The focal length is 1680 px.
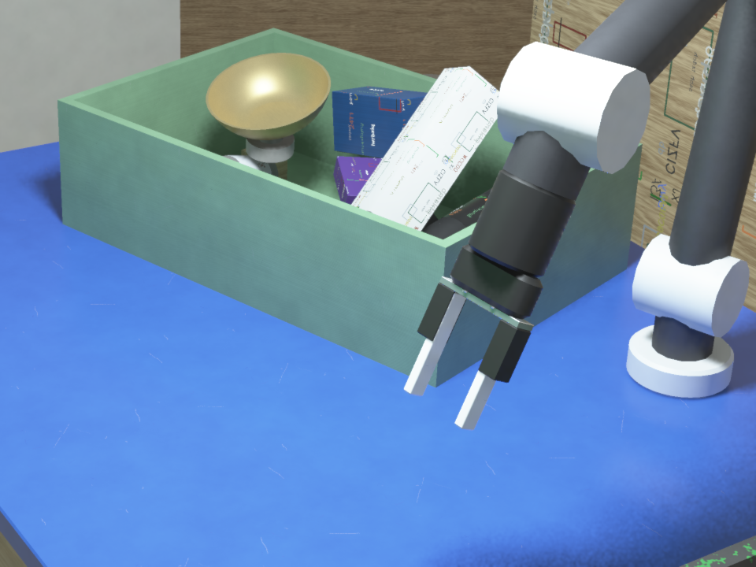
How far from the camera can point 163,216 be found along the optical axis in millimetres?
2029

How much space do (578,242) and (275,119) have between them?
17.27 inches

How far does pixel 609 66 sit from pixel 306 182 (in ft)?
3.217

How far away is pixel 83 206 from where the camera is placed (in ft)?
6.961

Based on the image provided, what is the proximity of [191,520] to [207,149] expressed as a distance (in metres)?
0.830

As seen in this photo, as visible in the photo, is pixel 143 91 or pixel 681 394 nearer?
pixel 681 394

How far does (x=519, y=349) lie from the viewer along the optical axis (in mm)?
1406

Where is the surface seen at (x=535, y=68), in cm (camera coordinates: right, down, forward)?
(13.0, -17.7, 138.2)

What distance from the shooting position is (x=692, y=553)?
158.5cm

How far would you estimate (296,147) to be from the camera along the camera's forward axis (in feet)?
7.865

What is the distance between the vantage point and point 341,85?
2.303 meters

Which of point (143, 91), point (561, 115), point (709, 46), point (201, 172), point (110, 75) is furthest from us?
point (110, 75)

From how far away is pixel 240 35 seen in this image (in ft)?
17.082

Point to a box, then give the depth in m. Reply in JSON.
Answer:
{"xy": [371, 118], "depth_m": 2.093}

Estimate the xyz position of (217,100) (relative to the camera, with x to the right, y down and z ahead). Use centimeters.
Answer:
(-20.6, -23.5, 216.1)

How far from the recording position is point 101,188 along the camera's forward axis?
2.087 m

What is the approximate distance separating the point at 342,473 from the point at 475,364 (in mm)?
272

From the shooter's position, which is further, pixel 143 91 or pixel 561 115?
pixel 143 91
